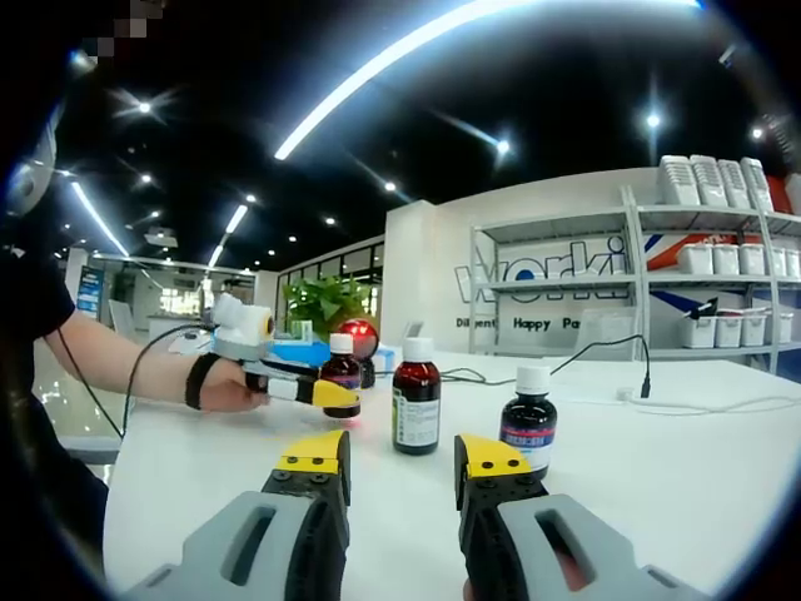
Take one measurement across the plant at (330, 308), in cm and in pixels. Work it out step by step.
True span ≈ 25.8 cm
Opposite edges: (289, 312), (362, 306)
Apparent span = √((362 - 289)² + (312 - 306)²) = 73 px
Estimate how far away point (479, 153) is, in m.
2.645
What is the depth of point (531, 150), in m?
2.404
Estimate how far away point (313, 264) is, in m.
5.807
